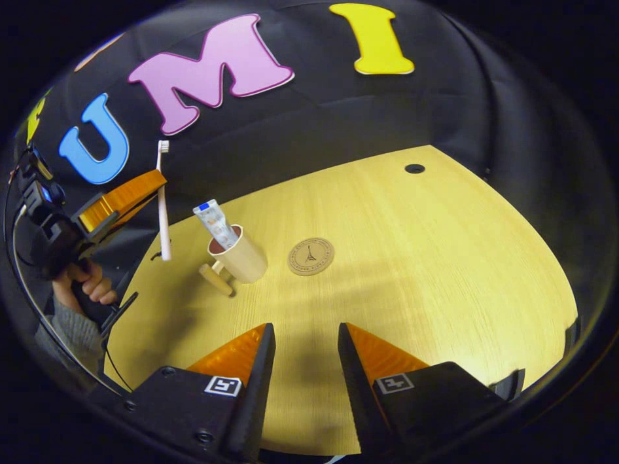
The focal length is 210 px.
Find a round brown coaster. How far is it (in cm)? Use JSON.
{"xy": [311, 256], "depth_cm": 38.7}
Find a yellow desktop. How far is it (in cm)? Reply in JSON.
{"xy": [406, 256], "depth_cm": 30.8}
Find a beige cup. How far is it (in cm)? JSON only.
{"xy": [242, 256], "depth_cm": 35.7}
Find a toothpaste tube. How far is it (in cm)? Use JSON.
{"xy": [215, 222], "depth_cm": 33.7}
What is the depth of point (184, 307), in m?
0.404
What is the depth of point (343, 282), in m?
0.321
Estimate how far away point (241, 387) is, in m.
0.065
